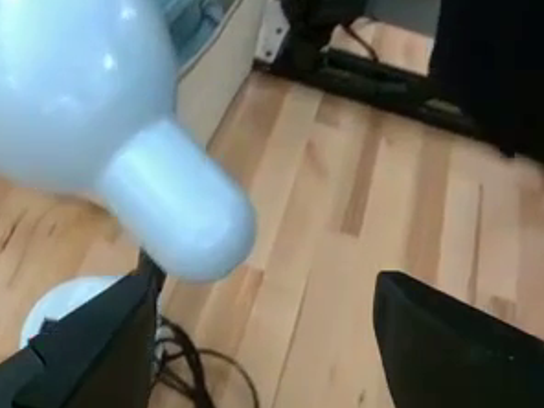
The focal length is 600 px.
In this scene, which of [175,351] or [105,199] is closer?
[105,199]

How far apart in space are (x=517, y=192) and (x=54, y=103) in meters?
0.674

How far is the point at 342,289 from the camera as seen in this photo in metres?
0.639

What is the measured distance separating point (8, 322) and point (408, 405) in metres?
0.524

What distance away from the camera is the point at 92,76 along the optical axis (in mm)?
252

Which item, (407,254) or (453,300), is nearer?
(453,300)

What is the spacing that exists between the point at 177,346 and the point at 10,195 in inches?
9.99

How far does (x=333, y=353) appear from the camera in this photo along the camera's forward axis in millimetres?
591

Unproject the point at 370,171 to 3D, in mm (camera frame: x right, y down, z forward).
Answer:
(119, -40, 756)

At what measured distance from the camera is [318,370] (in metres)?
0.577

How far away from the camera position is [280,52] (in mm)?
812

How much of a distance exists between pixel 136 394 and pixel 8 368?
0.024 meters

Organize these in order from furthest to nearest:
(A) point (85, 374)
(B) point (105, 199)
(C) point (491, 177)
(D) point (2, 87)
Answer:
1. (C) point (491, 177)
2. (B) point (105, 199)
3. (D) point (2, 87)
4. (A) point (85, 374)

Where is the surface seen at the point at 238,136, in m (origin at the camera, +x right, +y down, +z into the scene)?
(-0.044, -0.084, 0.746)

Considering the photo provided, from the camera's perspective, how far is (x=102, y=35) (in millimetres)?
251

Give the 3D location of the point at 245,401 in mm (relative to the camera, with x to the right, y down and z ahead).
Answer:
(-25, 179, 541)

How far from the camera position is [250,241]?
0.288 m

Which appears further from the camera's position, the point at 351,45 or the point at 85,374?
the point at 351,45

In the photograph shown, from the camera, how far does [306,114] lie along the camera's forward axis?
0.796 meters

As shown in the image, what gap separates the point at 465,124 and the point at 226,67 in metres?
0.367

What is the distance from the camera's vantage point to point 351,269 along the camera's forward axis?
65.9 centimetres

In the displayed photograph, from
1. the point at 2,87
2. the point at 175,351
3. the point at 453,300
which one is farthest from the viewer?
the point at 175,351
